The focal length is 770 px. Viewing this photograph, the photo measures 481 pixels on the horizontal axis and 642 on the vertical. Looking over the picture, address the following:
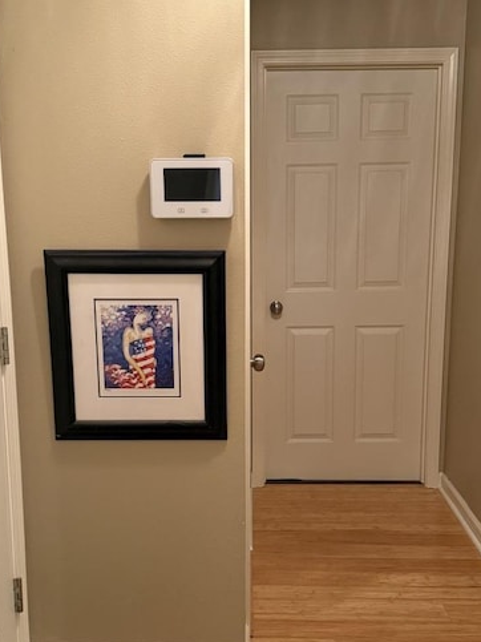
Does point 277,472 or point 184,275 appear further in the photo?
point 277,472

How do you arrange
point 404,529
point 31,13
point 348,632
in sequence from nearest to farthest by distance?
point 31,13 < point 348,632 < point 404,529

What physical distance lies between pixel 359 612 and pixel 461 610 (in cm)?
38

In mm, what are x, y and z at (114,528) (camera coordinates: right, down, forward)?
(-381, 629, 2298)

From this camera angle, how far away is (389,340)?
3.98 meters

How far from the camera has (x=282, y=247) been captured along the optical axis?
12.9ft

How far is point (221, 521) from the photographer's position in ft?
7.51

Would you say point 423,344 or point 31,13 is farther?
point 423,344

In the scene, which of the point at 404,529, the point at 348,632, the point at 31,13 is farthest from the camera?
the point at 404,529

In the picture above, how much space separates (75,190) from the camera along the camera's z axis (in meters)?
2.16

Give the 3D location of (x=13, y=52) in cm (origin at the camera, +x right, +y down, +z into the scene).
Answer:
(-61, -71, 211)

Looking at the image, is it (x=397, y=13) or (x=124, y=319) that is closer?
(x=124, y=319)

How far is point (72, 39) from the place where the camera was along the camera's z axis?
2.11 meters

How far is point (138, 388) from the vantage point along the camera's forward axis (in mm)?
2229

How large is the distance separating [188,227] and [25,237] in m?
0.46

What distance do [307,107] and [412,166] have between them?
0.59 m

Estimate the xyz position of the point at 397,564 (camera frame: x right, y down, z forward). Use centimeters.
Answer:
(66, 102, 316)

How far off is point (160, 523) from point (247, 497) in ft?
0.91

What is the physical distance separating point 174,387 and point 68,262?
0.46 meters

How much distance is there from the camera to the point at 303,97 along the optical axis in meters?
3.82

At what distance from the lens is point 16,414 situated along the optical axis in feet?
7.33

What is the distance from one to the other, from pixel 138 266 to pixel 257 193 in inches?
71.1

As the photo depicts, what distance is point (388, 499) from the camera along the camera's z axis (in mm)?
3861
